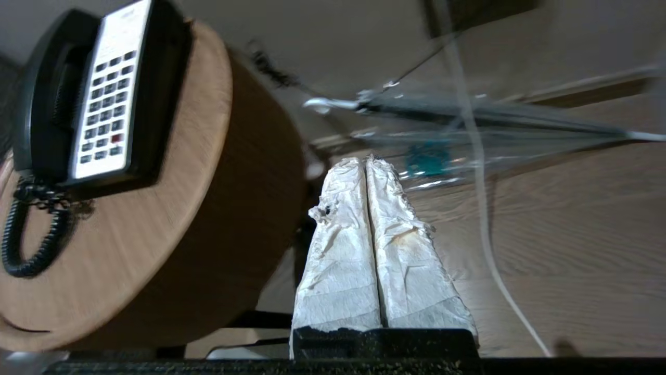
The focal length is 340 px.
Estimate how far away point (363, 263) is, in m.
0.082
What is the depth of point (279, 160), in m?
0.373
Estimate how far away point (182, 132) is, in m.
0.332
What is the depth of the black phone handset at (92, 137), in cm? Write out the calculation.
True size ≈ 14.7 cm
Opposite edges: (15, 119), (163, 155)
Apparent size = √((163 - 15)² + (155 - 119)²) = 152 px
Distance from the camera = focal length · true size / apparent size = 340 · 14.7 / 152 = 32.9 cm
